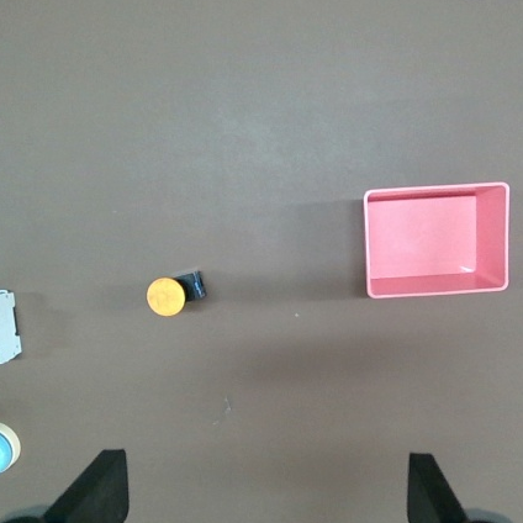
Question: Please tell me the depth of the yellow button as seen from the camera. In mm, please. Leave out the unit.
Answer: 477

Question: How wide is the yellow button, for grasping purposes in mm? Leave out the unit.
Answer: 37

